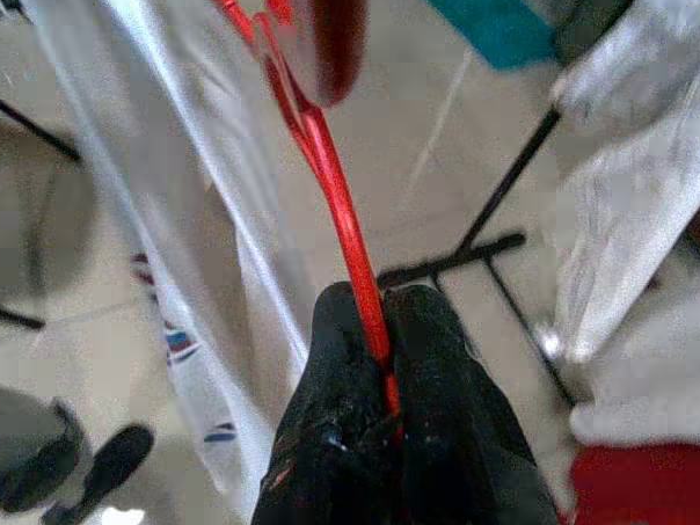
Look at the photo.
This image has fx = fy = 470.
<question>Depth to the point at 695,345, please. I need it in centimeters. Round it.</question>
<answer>50 centimeters.</answer>
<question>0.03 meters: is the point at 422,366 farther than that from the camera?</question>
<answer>Yep.</answer>
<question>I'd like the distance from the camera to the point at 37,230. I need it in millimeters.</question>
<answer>968 millimeters.</answer>
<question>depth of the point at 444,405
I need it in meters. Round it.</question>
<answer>0.06 meters.</answer>
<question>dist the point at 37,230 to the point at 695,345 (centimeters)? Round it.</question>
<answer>114 centimeters.</answer>
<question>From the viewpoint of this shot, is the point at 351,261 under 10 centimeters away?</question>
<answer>Yep.</answer>
